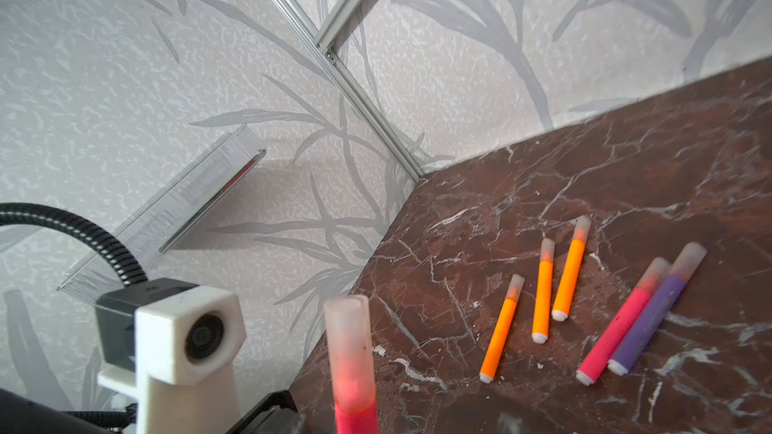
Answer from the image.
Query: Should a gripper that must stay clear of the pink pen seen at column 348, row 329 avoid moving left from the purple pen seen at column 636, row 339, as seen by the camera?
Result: yes
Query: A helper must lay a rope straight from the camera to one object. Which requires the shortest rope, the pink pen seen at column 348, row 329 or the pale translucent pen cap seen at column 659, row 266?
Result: the pink pen
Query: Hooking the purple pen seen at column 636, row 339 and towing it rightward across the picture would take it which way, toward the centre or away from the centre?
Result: away from the centre
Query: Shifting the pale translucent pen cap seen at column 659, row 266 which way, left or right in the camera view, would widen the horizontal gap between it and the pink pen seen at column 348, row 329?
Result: right
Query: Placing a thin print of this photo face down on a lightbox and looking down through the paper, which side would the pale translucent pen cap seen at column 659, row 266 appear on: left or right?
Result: left
